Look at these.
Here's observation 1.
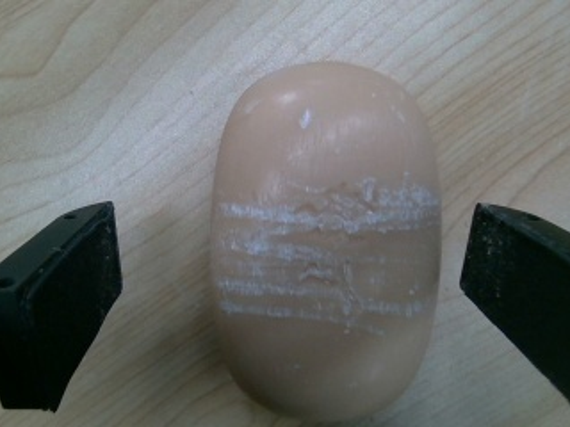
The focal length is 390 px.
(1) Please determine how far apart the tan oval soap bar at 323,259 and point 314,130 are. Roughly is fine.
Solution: 30 millimeters
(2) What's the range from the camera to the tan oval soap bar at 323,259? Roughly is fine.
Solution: 92 millimeters
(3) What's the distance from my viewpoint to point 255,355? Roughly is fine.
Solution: 93 millimeters
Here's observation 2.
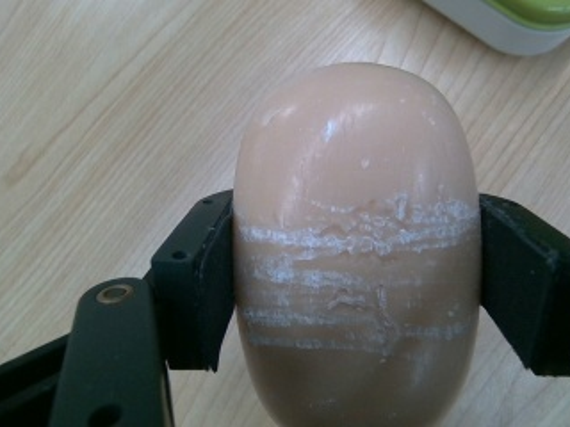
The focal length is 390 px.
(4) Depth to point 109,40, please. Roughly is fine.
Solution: 180 millimeters
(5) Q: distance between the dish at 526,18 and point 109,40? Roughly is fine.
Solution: 170 millimeters
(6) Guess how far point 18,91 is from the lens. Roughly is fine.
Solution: 185 millimeters
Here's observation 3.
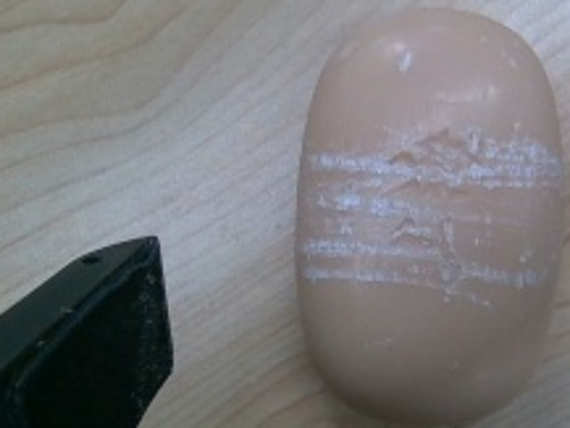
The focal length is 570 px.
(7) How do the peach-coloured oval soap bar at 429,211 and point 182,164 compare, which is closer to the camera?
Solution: The peach-coloured oval soap bar at 429,211
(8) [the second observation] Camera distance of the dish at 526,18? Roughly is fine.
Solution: 123 millimeters
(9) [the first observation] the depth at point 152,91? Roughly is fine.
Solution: 113 millimeters
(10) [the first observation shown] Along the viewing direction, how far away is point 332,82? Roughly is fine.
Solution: 96 millimeters
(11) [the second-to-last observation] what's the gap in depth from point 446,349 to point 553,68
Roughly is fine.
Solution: 78 millimeters
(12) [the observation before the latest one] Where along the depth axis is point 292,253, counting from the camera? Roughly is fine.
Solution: 72 millimeters
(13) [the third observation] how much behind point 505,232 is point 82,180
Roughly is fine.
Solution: 46 millimeters
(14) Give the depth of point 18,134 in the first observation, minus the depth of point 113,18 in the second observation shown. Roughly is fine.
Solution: -71 millimeters
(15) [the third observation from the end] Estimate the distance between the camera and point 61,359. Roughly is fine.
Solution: 66 millimeters
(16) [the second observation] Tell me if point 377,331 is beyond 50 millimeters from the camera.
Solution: Yes
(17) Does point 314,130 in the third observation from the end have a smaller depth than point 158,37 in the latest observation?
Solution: Yes
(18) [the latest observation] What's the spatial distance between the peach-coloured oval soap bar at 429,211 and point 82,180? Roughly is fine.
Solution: 92 millimeters
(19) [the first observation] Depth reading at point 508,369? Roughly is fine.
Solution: 125 millimeters
